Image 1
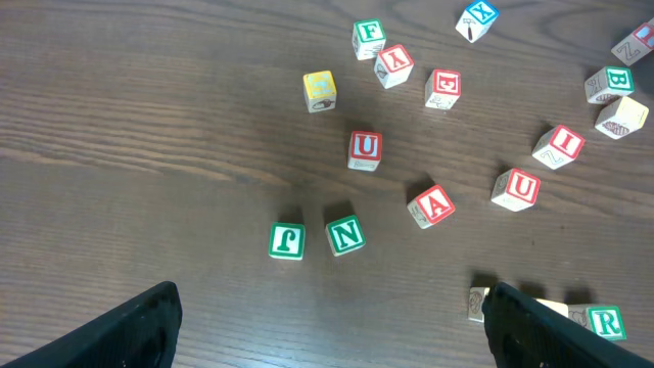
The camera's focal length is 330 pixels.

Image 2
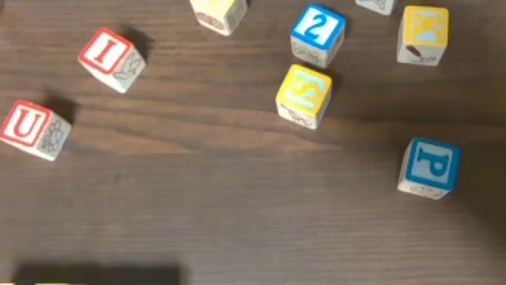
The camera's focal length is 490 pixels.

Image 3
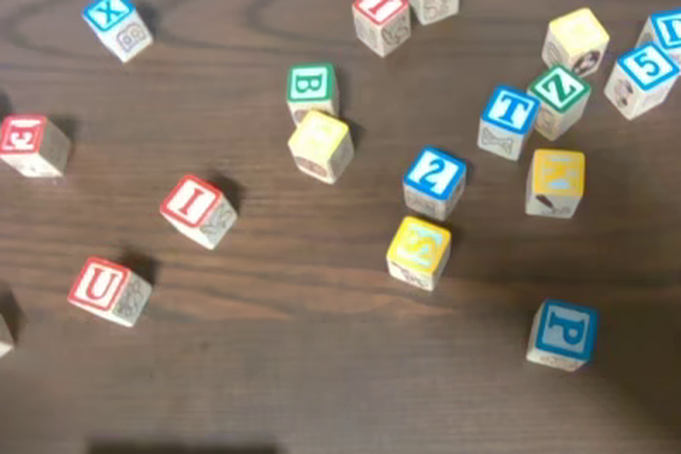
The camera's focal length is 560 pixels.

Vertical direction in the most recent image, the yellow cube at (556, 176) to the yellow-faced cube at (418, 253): down.
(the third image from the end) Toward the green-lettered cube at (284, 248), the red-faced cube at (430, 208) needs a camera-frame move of 5.4 inches to the left, 1.4 inches down and 0.7 inches back.
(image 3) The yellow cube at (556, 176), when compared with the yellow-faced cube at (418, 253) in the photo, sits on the right.
